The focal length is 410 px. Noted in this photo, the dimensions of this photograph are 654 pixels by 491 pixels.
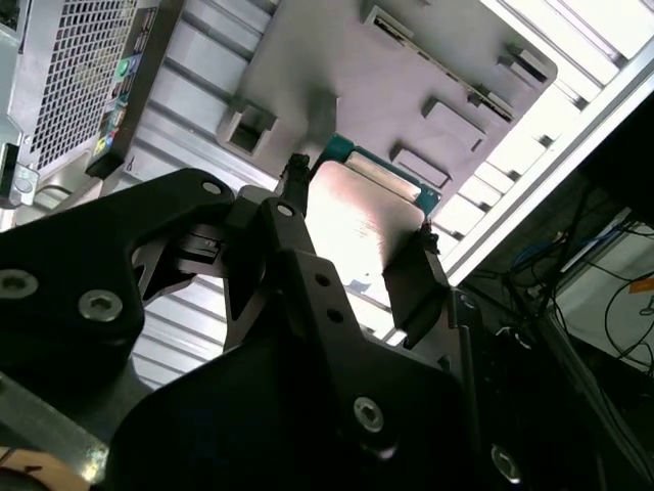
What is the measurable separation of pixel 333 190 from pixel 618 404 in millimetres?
2124

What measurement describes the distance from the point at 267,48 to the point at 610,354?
5.651 ft

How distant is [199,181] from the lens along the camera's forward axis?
10.6 centimetres

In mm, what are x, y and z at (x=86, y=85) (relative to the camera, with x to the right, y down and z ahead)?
(-150, -99, 252)

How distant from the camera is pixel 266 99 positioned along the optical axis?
0.344m

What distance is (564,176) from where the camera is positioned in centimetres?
38.2

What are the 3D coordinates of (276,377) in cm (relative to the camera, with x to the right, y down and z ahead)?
(-0.8, 2.3, 7.1)

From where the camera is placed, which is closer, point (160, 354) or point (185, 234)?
point (185, 234)

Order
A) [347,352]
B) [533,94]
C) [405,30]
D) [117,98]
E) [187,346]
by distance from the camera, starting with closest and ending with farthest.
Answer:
[347,352] → [405,30] → [117,98] → [533,94] → [187,346]

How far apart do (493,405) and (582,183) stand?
1.447m

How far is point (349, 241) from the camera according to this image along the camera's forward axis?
15.3 cm

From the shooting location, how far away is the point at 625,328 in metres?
1.434

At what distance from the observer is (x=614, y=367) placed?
1.594 m

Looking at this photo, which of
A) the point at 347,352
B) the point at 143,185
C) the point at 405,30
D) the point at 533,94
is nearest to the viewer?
the point at 347,352

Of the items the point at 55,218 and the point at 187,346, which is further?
the point at 187,346

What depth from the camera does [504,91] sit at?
0.335 metres

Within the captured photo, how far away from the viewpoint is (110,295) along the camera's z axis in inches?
2.60

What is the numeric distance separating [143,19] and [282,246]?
275 mm

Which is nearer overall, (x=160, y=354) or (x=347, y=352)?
(x=347, y=352)

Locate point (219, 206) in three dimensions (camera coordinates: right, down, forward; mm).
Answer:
(-27, -10, 103)

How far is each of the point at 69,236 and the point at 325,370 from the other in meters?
0.051

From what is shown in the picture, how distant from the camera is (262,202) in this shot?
0.111 m

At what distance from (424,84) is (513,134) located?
0.319 ft
